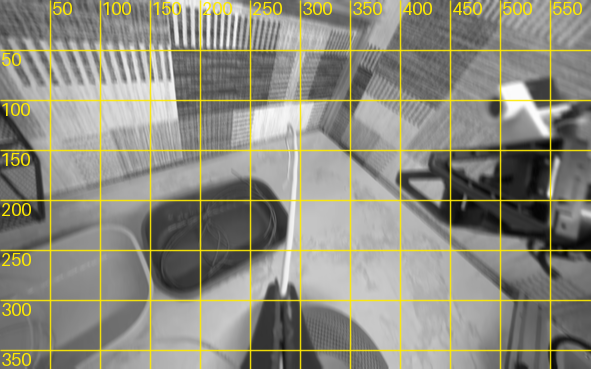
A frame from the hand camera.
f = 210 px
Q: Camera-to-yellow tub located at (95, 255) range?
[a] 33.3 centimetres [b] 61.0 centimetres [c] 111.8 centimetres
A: a
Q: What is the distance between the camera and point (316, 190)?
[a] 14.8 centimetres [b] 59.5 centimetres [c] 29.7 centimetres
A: b
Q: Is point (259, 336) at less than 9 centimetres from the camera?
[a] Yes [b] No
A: a
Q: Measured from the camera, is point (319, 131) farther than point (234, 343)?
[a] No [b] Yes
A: b
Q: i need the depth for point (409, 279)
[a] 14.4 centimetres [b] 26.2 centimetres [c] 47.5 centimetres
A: c
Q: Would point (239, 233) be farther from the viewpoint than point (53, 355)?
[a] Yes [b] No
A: a
